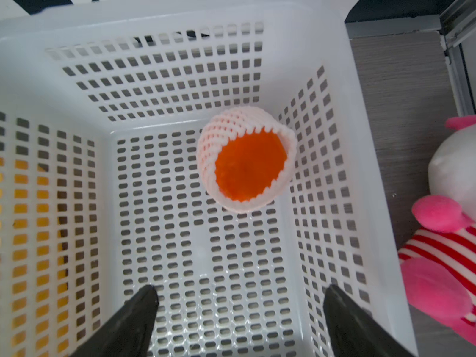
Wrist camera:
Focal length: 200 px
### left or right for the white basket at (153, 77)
left

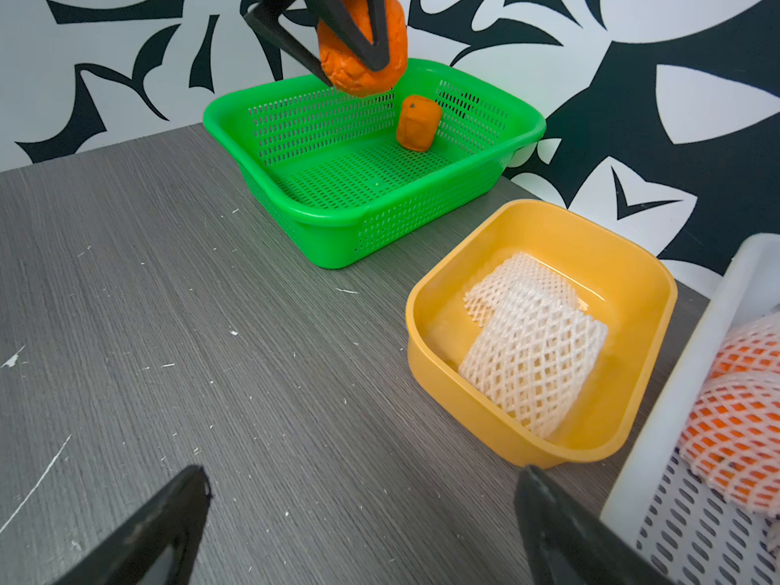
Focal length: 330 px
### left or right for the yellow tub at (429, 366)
right

